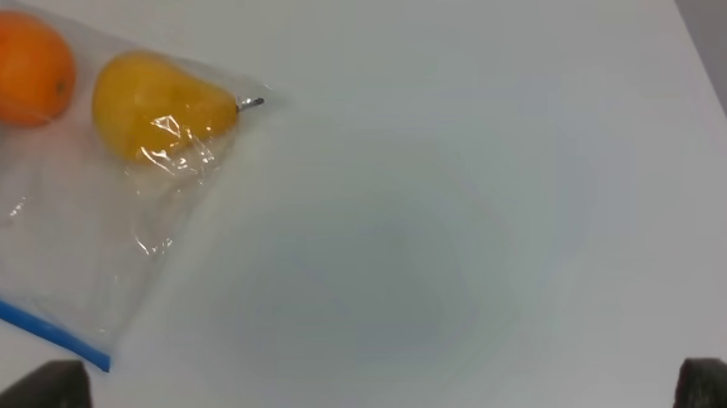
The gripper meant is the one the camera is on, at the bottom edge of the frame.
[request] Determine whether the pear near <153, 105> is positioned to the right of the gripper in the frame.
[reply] No.
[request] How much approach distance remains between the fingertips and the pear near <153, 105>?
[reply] 389 mm.
